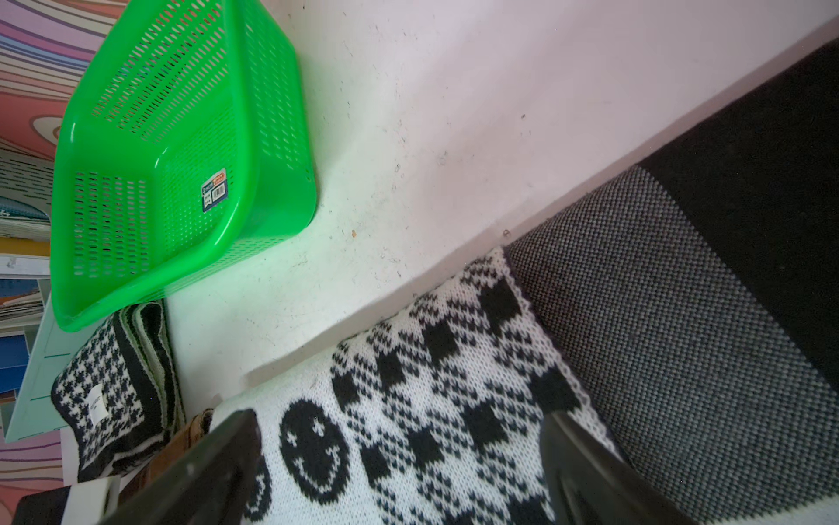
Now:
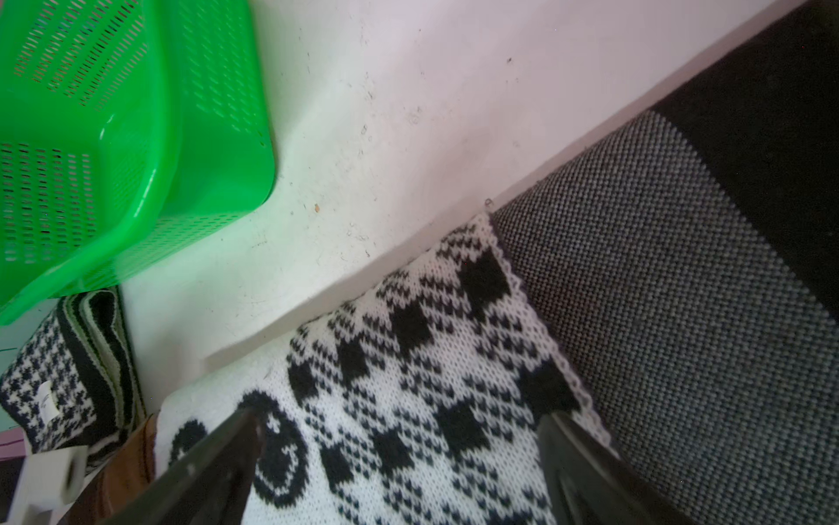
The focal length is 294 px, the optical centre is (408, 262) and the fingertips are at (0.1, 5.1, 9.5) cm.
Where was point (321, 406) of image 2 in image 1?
[362, 410]
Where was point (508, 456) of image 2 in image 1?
[523, 448]
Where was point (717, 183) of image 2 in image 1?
[692, 225]
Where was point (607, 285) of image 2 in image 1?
[607, 306]
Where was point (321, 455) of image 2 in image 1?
[361, 454]
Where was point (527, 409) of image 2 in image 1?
[538, 407]
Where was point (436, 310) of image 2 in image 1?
[461, 327]
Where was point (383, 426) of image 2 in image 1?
[417, 426]
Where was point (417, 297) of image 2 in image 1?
[445, 316]
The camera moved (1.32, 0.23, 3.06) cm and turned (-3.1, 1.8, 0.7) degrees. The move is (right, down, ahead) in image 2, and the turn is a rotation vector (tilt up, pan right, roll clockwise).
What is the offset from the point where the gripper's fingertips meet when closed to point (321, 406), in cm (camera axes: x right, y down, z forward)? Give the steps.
Same point in image 1: (362, 410)
Lens distortion: small
With the camera's turn undone = (362, 410) rotated by (3.1, -1.8, -0.7) degrees = (355, 392)
Parallax in x = 355 - 321 = 34 px
Pixels from centre = 355 - 408 = -53 px
Depth = (focal length * move right - pixels from centre * move ahead) / parallax = (294 * 1.32 - (-53) * 3.06) / 34 = (388.08 - (-162.18)) / 34 = 550.26 / 34 = 16.2 cm
Right of the camera: about -4.8 cm
Down from the camera: about 7.4 cm
From the fingertips = (right, down, depth) - fingertips = (-4.8, 7.4, 16.2) - (0.1, 5.1, 9.5) = (-4.9, 2.3, 6.7) cm
Between the fingers? no
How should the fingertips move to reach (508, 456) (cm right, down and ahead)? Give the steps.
Same point in image 1: (523, 448)
Lens distortion: small
With the camera's turn undone = (523, 448) rotated by (3.1, -1.8, -0.7) degrees = (511, 423)
Parallax in y = 423 - 456 = -33 px
Pixels from centre = 423 - 262 = 161 px
Depth = (focal length * move down - pixels from centre * move ahead) / parallax = (294 * 0.23 - 161 * 3.06) / (-33) = (67.62 - 492.66) / (-33) = -425.04 / (-33) = 12.9 cm
Right of the camera: about 4.4 cm
Down from the camera: about 8.0 cm
From the fingertips = (right, down, depth) - fingertips = (4.4, 8.0, 12.9) - (0.1, 5.1, 9.5) = (4.3, 2.9, 3.4) cm
Between the fingers? no
